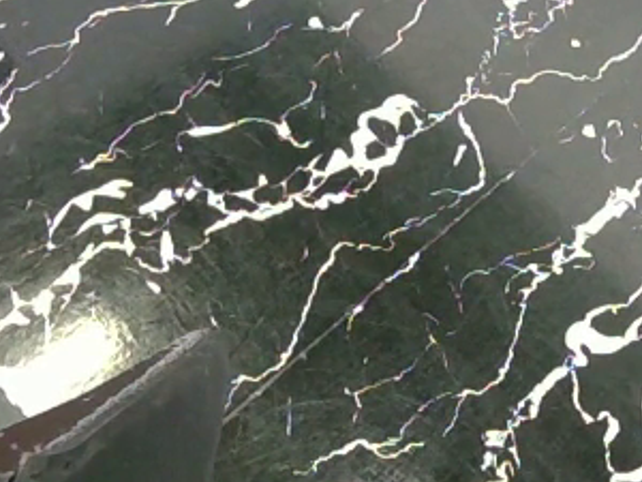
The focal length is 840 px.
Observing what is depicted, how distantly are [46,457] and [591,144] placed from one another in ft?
1.073

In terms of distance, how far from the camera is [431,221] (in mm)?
359

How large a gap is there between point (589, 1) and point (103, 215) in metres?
0.251

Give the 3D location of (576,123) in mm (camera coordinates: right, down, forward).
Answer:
(119, -55, 380)

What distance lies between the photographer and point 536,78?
388 mm

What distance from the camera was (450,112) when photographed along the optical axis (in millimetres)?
378

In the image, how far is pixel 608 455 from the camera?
0.325m

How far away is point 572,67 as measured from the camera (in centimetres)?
39.1

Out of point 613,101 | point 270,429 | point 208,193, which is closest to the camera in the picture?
point 270,429

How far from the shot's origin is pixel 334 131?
1.220ft

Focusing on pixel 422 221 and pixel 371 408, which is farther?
pixel 422 221

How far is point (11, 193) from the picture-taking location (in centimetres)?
35.4

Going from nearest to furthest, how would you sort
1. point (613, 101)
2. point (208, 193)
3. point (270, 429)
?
point (270, 429) < point (208, 193) < point (613, 101)

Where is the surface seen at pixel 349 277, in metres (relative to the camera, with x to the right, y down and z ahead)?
(0.013, 0.015, 0.348)

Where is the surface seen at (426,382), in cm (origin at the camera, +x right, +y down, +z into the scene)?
(4.3, 5.6, 33.3)

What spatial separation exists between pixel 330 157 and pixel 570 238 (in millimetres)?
111

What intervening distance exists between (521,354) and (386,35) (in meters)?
0.161

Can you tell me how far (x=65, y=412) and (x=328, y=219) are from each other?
0.249 metres

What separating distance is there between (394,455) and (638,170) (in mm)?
173

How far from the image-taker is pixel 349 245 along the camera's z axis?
0.353m

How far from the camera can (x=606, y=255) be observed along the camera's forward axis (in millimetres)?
357

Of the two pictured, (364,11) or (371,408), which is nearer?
(371,408)

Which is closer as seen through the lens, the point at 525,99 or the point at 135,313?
the point at 135,313
